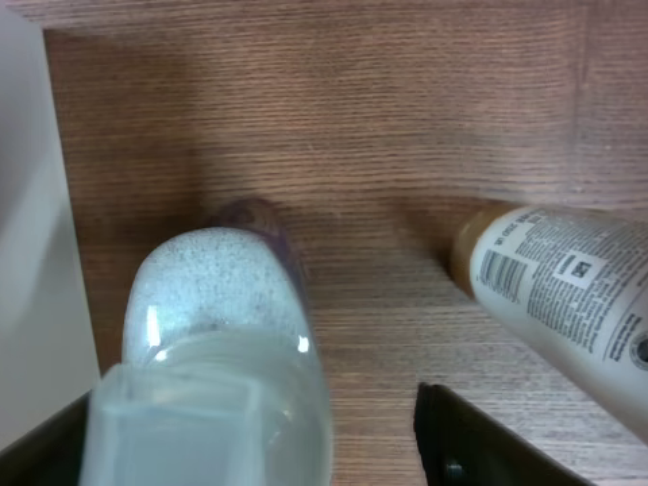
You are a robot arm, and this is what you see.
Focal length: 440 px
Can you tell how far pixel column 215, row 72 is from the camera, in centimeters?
18.2 cm

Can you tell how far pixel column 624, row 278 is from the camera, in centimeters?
10.8 cm

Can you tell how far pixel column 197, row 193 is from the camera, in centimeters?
19.0 cm

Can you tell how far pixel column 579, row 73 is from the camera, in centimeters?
19.6 cm

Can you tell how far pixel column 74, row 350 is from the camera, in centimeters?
18.0 cm

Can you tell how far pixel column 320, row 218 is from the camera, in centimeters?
19.7 cm

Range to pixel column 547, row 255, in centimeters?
13.5 cm

